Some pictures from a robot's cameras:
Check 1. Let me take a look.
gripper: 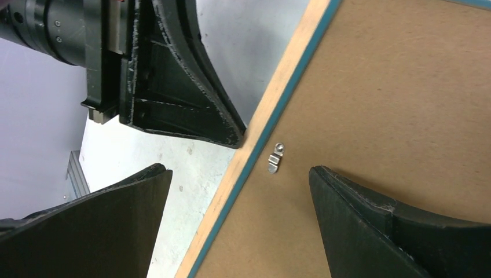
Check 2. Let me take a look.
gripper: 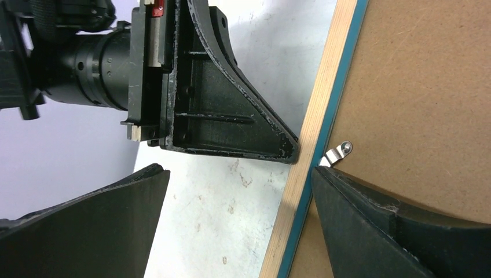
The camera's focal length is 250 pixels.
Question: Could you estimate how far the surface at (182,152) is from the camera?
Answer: 15.4 cm

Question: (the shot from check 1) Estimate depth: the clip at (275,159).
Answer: 18.2 cm

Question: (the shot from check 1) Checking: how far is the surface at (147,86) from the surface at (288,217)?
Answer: 13.3 cm

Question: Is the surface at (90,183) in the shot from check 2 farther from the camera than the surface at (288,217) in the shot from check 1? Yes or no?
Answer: yes

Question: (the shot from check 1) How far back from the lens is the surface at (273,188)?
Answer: 18.6 cm

